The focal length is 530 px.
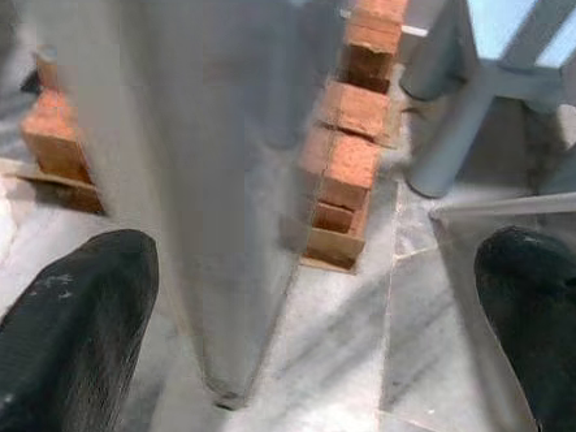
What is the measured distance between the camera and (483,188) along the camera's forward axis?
979 millimetres

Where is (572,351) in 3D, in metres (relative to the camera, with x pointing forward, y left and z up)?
(0.072, -0.039, -0.019)

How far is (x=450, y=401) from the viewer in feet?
2.52

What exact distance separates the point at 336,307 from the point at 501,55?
1.452 feet

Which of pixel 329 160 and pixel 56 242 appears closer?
pixel 329 160

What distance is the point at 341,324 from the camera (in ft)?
2.70

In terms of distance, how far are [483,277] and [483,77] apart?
749 mm

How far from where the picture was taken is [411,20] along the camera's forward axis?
1.07 meters

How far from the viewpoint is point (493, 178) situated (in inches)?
39.00

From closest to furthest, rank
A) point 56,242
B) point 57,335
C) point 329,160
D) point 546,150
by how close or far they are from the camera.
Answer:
point 57,335
point 329,160
point 56,242
point 546,150

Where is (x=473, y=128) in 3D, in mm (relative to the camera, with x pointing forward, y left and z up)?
(843, -294, 139)

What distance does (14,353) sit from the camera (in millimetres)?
59

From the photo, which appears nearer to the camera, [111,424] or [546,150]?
[111,424]

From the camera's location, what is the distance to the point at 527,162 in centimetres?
101.3

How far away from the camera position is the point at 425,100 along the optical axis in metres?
1.07

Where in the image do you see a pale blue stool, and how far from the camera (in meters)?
(494, 37), 0.762 meters

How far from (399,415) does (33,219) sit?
667mm

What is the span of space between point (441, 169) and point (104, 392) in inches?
35.17
